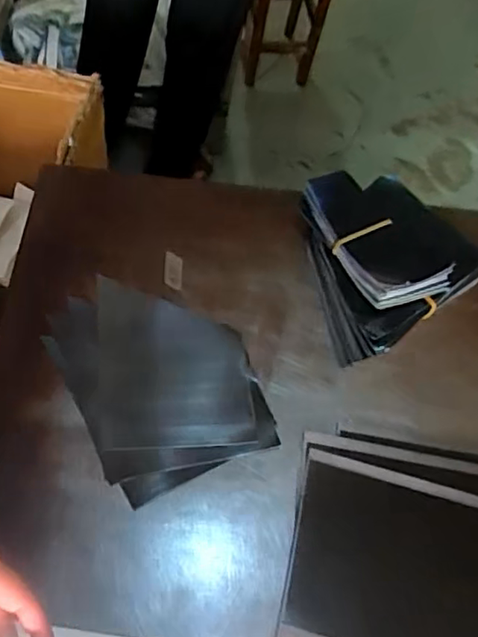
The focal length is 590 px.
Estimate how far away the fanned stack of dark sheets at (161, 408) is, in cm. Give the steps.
Endpoints: (99, 276), (192, 480)
True span ≈ 21.7 cm
Apparent span = √((192 - 99)² + (480 - 276)²) = 224 px
Distance from the camera = focal length × true span / apparent span = 590 × 21.7 / 224 = 57.2 cm
